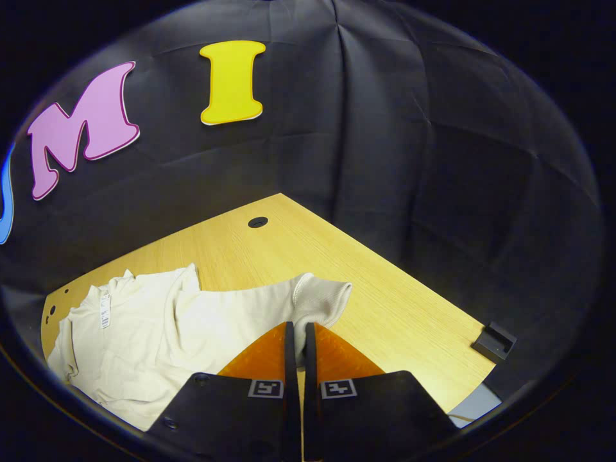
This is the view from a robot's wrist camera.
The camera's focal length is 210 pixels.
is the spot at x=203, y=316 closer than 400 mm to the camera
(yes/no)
yes
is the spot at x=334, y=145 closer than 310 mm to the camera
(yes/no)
no
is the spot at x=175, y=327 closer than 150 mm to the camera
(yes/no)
no
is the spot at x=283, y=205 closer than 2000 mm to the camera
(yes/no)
yes
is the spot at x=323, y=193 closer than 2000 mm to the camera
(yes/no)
yes
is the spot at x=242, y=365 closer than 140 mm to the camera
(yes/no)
yes
